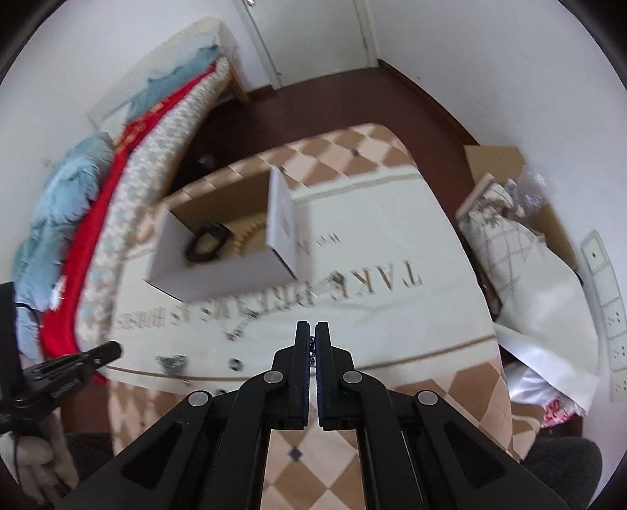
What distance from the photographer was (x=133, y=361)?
282 millimetres

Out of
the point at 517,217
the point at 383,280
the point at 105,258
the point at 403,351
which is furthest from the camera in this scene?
the point at 517,217

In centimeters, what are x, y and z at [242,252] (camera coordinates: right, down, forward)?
(-9.1, -1.9, 30.9)

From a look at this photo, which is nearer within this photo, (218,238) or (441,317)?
(441,317)

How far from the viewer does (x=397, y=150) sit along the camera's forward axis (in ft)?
1.059

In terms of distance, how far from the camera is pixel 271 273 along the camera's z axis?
250 millimetres

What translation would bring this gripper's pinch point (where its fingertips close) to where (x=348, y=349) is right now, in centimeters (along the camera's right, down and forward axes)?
(3.4, 4.3, 9.1)

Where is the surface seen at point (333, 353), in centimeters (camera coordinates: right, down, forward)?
(0.9, 3.7, 9.7)

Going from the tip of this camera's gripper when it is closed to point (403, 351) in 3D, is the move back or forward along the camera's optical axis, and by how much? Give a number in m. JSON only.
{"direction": "forward", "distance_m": 0.076}

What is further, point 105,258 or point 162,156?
point 162,156

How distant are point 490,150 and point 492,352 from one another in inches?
25.31

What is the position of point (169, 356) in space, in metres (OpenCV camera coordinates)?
(-0.193, 0.121, 0.270)

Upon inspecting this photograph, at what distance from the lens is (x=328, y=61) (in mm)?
1455

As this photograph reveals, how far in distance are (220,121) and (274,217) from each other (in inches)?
76.43

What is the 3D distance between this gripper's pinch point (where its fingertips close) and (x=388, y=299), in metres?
0.127

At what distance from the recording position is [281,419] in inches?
2.58

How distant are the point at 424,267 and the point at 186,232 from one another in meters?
0.332

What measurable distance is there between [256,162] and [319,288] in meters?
0.275

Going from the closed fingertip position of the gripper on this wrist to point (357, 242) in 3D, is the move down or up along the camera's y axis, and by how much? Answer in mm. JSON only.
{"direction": "up", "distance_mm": 63}

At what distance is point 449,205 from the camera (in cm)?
76.1

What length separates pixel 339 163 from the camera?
13.40 inches

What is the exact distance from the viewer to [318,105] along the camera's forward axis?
1.309m

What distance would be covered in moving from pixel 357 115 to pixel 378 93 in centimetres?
33.0

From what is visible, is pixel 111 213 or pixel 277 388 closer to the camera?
pixel 277 388

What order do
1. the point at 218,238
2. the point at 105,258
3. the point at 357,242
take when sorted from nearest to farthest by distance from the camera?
the point at 357,242, the point at 218,238, the point at 105,258

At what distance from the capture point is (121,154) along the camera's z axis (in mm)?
593

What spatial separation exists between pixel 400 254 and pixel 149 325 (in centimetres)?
36.4
